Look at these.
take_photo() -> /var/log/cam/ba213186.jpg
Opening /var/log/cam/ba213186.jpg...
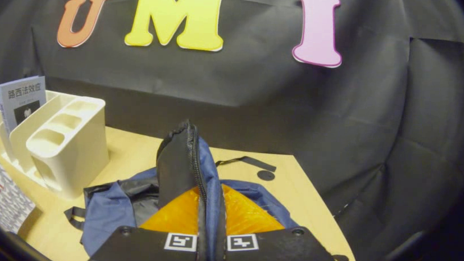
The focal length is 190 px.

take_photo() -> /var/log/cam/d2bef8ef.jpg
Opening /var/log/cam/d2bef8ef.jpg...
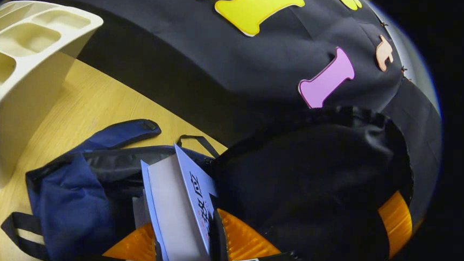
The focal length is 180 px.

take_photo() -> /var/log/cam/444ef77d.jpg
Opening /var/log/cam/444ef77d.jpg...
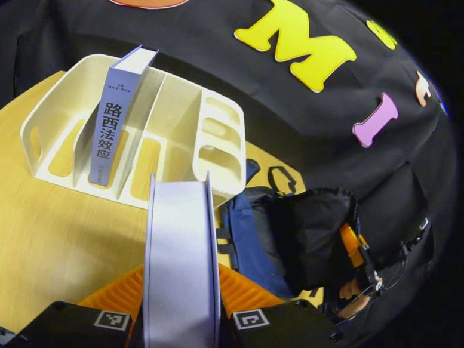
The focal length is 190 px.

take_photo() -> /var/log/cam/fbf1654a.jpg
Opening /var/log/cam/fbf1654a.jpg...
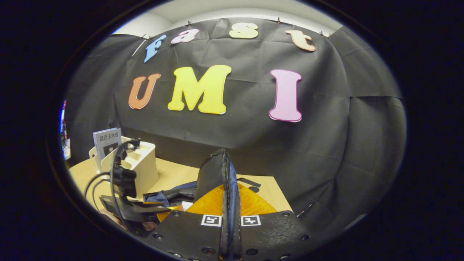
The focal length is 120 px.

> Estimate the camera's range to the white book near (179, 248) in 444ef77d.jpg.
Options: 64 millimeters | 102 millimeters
102 millimeters
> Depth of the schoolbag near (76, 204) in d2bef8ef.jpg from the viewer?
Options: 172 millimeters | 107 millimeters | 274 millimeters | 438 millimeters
107 millimeters
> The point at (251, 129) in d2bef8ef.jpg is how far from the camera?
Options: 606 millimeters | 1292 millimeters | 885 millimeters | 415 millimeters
606 millimeters
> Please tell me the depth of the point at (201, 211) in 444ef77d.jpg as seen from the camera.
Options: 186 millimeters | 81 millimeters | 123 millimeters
123 millimeters
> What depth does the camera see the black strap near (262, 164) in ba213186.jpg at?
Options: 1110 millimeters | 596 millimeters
596 millimeters
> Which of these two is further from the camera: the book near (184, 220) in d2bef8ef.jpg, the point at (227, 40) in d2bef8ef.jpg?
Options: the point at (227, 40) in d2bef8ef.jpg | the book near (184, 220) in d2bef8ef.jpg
the point at (227, 40) in d2bef8ef.jpg
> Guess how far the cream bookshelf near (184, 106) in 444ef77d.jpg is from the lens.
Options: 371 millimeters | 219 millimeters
371 millimeters
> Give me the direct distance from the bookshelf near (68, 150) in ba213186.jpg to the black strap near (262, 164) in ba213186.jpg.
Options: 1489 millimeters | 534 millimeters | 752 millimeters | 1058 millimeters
534 millimeters
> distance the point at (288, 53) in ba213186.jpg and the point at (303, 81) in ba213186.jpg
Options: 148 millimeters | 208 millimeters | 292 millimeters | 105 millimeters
105 millimeters
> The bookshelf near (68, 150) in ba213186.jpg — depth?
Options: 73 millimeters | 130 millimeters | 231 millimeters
231 millimeters
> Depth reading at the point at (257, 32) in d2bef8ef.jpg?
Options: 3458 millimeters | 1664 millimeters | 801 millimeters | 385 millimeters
385 millimeters
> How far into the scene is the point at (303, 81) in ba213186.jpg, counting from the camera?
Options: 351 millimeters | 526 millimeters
526 millimeters
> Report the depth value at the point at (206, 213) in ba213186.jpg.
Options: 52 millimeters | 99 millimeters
99 millimeters
